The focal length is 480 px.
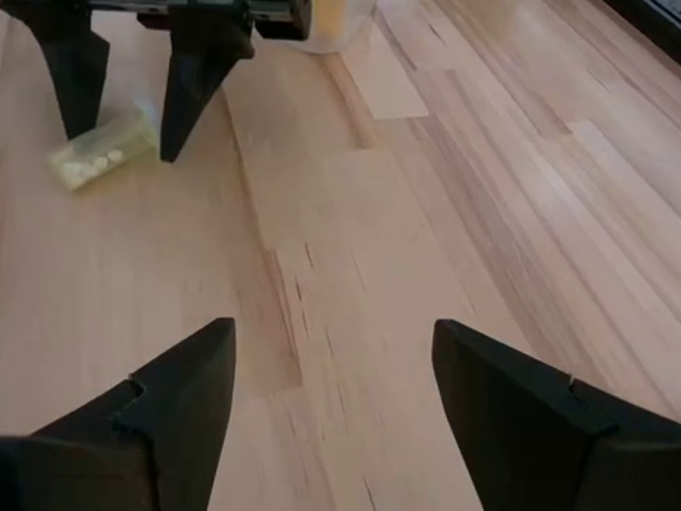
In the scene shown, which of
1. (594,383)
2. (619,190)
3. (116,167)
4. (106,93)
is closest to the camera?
(594,383)

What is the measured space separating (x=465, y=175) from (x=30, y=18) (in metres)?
0.258

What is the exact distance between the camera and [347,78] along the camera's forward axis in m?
0.343

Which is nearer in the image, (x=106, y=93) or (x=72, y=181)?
(x=72, y=181)

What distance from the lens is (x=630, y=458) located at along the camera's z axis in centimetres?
5.6

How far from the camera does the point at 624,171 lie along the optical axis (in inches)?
13.11

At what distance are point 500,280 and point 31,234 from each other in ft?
0.788

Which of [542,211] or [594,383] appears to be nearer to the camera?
[594,383]

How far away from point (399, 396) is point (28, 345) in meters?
0.161

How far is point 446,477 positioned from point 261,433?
0.250 ft

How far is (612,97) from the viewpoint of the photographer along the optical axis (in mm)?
385

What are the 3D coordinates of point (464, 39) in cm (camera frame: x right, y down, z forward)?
(10.1, -17.8, 40.3)

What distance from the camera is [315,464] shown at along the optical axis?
18.7cm

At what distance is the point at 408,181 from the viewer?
0.291 m

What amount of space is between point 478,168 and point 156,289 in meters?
0.207

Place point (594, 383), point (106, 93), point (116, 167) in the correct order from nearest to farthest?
point (594, 383) → point (116, 167) → point (106, 93)

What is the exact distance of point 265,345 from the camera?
212 mm

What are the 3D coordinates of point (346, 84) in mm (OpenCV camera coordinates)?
(3, -120, 338)

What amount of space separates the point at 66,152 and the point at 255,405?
0.174 meters

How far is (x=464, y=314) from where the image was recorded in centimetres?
24.2

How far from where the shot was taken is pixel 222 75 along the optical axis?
27.0cm

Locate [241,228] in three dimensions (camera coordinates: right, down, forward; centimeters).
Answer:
(-5.2, -1.4, 24.8)

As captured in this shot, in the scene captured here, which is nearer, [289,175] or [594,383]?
[594,383]
